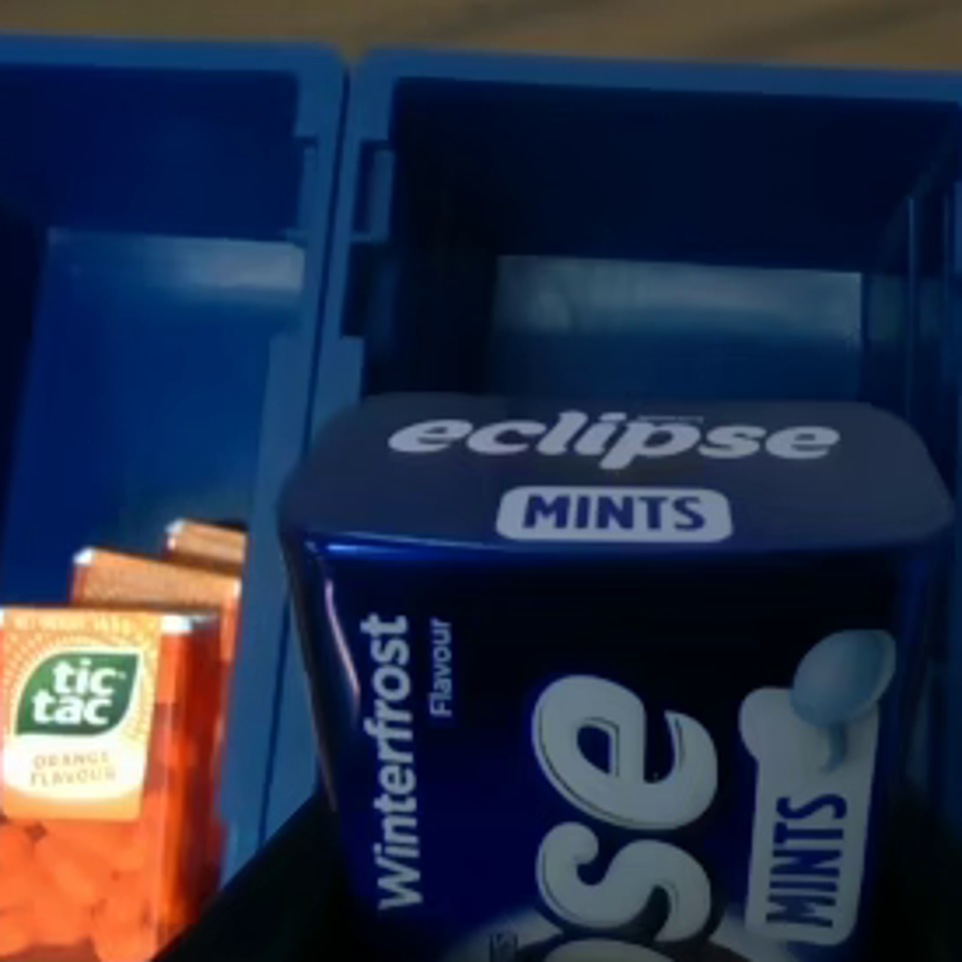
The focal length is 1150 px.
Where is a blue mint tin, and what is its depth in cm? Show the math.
Position in the image: (624, 655)
Endpoints: (316, 713), (900, 713)
Size in the image = 900 - 316 = 584 px
Physical size ≈ 3.2 cm
Depth = focal length × physical size / size in the image = 1150 × 3.2 / 584 = 6.3 cm
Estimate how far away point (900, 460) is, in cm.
6.8
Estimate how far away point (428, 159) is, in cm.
19.4
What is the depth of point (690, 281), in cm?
24.7
